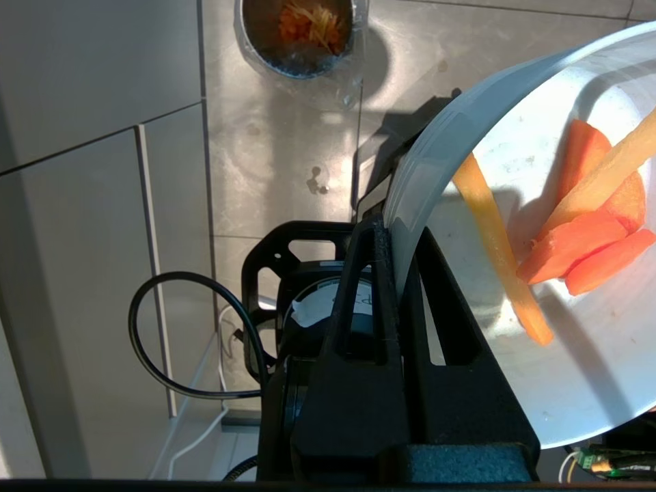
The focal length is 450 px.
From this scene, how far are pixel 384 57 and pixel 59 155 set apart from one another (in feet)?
2.308

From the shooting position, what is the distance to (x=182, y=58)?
82.0 cm

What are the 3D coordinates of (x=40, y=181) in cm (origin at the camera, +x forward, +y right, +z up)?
(45.5, -28.4, 6.4)

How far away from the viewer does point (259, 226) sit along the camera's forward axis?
1160 millimetres

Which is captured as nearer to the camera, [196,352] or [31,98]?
[31,98]

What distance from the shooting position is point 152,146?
28.24 inches

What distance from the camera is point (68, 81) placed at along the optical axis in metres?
0.491

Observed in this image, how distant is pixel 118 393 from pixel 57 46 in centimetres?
45.1

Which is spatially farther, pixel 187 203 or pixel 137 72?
pixel 187 203

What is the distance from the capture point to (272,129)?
104.5 centimetres

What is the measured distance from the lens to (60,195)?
1.606ft

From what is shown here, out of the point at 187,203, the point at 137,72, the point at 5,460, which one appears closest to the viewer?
the point at 5,460

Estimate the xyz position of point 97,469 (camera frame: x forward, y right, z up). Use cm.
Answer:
(59.7, -30.4, -29.5)

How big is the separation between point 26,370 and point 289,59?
1.940 ft

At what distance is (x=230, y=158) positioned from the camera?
1.080 m

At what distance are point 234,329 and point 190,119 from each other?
2.016 feet

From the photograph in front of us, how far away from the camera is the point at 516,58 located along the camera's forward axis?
0.954 m

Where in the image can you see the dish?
[633, 329]
